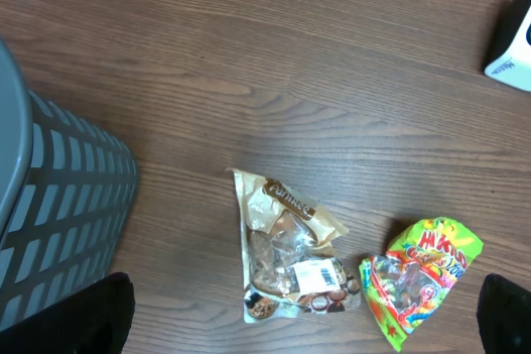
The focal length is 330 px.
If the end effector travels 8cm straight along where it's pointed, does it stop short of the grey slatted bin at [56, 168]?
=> yep
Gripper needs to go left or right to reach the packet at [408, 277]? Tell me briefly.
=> Pretty sure it's right.
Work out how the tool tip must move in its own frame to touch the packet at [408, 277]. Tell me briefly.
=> Go 13.1cm to the right, 21.6cm down and 23.5cm forward.
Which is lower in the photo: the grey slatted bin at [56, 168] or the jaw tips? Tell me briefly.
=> In the photo, the jaw tips appear lower than the grey slatted bin at [56, 168].
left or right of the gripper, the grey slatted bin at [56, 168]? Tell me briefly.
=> I'd say left.
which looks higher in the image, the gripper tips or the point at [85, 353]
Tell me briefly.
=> In the image, the gripper tips appear higher than the point at [85, 353].
